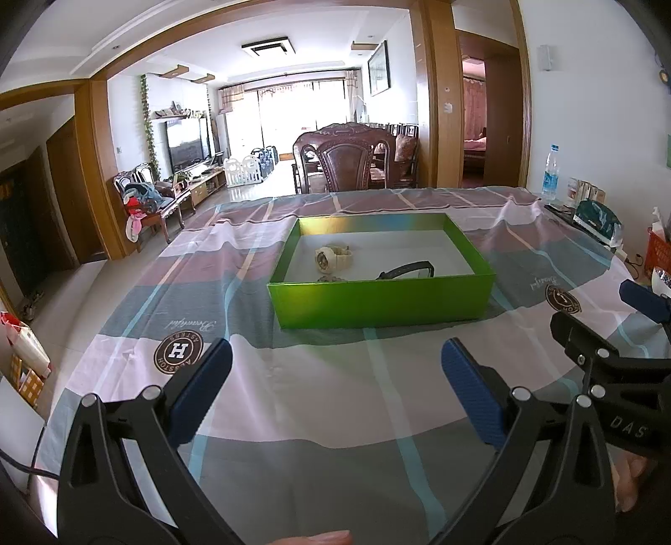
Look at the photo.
<question>How far from the spot at pixel (144, 385) is the spot at pixel (465, 198) (cm)? Leave out the unit.</question>
<answer>91.5</answer>
<question>The spot at pixel (163, 193) is how far from the camera (cm)? Leave out the unit.</question>
<answer>271.9</answer>
<question>If you measured straight from the spot at pixel (320, 63) to the green box at (379, 299) with a ruler, what would you get (cm)? Leave out the unit.</question>
<answer>576.8</answer>
